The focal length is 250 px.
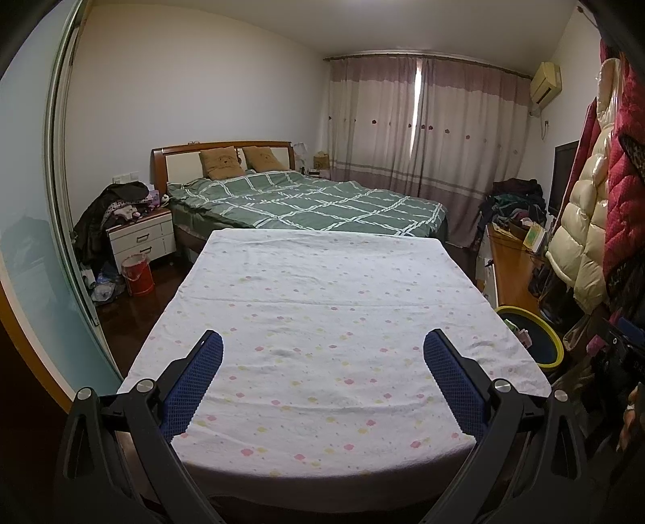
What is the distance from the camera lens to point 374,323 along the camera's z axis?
0.38 m

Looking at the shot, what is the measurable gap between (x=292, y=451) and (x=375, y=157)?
11.699ft

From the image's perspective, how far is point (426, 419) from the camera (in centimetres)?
22.4

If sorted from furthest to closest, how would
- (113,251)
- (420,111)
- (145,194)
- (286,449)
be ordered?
(420,111) > (145,194) > (113,251) > (286,449)

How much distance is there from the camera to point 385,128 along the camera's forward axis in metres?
2.99

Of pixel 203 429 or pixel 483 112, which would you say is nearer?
pixel 203 429

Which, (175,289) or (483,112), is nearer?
(175,289)

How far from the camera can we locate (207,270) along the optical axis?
0.49 m

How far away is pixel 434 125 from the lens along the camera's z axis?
2.60 meters

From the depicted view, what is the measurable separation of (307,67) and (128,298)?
12.124 ft

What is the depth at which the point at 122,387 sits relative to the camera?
8.26 inches

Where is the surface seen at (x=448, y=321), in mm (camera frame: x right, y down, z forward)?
(225, 97, 386)

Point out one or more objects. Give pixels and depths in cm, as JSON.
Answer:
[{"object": "green checked bed", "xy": [315, 206], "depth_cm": 174.0}, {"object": "red bucket", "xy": [138, 276], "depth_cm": 147.1}]

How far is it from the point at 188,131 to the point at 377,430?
2726mm

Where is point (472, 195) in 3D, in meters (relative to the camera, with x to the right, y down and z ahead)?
(1.937, -0.897, 2.638)

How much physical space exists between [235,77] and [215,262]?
277.0 centimetres

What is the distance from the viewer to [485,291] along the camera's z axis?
113.8 cm

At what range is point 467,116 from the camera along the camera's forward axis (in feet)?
7.57
